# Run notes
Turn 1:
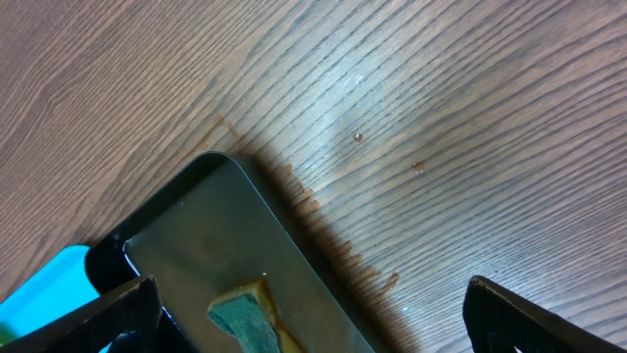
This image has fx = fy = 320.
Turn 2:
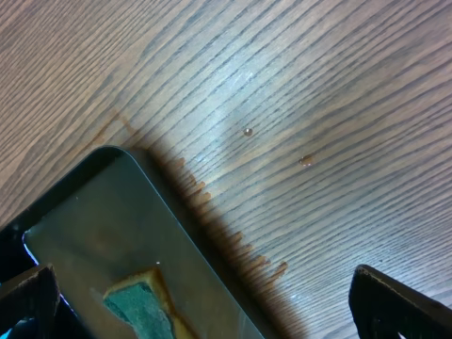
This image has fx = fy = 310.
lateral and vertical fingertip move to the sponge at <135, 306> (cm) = left by 5.9, down by 14.7
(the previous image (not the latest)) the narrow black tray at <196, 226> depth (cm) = 28.2
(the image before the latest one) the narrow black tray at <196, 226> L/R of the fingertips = left
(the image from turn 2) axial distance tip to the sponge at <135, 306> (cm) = 11.8
